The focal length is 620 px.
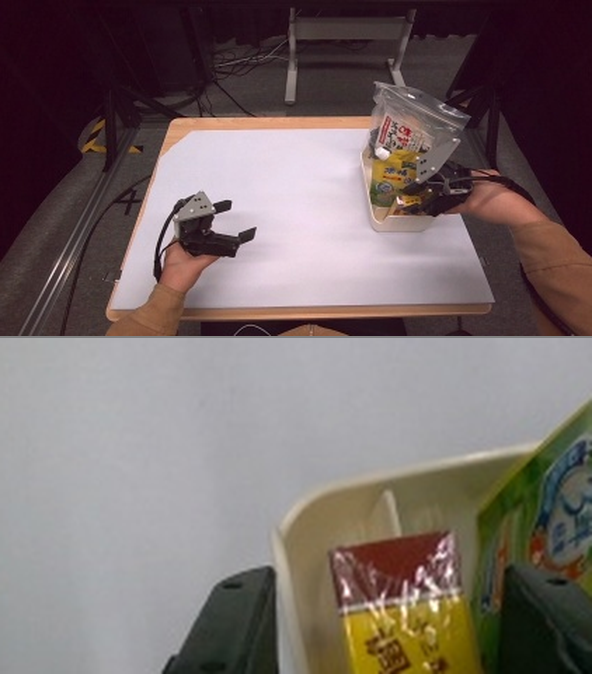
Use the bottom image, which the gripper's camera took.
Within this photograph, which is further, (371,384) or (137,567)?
(371,384)

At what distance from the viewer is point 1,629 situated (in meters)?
0.22

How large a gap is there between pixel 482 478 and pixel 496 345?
8.9cm

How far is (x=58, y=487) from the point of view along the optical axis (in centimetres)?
23.9

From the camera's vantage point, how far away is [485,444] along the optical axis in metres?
0.25

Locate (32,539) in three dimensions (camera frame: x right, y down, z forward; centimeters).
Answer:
(-9.6, 1.3, 23.3)

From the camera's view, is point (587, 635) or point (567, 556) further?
point (567, 556)

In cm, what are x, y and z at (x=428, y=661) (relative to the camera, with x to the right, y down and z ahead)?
(2.3, 2.7, 10.3)

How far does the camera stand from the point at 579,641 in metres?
0.07

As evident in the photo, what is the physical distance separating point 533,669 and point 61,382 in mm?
220

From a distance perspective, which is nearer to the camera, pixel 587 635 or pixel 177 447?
pixel 587 635

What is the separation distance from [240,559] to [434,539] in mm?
134

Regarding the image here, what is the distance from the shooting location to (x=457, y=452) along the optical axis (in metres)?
0.25

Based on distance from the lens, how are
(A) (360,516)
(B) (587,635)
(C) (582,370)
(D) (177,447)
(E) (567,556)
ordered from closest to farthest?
(B) (587,635), (E) (567,556), (A) (360,516), (D) (177,447), (C) (582,370)

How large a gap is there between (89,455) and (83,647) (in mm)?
72

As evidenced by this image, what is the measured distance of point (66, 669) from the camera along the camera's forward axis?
0.722ft

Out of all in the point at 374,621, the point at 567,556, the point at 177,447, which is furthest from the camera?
the point at 177,447

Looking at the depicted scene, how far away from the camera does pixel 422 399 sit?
0.26 metres

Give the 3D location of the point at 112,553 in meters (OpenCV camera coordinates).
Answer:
(-0.067, 0.018, 0.233)

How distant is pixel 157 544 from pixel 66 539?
0.03m

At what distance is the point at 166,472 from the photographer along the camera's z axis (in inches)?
9.57

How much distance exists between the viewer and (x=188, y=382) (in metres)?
0.25
